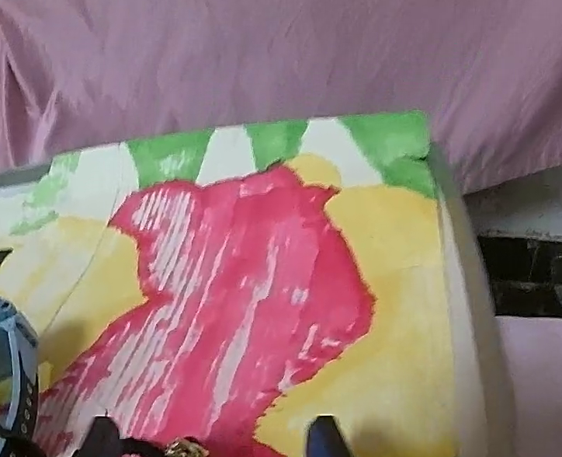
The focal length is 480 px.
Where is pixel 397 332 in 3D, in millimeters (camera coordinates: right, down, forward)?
(45, 38, 178)

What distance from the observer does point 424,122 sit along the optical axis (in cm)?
24.7

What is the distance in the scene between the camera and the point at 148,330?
0.20 metres

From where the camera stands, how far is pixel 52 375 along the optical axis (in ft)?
0.59

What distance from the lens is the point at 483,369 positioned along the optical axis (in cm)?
13.2

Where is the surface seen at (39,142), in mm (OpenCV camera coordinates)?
(-414, -164, 756)

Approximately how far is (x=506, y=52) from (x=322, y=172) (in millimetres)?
681

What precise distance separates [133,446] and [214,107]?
2.521ft

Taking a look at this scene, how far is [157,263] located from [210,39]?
0.67 meters

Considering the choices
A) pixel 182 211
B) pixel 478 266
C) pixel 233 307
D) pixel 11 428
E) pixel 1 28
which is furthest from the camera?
pixel 1 28

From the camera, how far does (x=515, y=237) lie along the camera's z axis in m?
1.10

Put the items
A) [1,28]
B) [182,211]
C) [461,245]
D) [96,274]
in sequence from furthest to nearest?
[1,28], [182,211], [96,274], [461,245]

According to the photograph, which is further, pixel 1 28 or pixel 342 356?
pixel 1 28

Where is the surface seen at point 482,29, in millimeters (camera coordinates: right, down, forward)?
(359, -356, 737)

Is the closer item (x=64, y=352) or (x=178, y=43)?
(x=64, y=352)

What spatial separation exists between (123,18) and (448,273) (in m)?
0.79

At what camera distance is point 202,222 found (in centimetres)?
25.3

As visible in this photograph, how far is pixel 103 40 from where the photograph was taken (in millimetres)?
793

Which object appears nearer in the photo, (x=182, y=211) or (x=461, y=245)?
(x=461, y=245)

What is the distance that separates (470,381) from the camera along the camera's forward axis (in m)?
0.14

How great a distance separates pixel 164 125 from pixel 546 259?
97.0 cm

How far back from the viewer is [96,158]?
292mm

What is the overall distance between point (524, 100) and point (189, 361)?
2.616ft
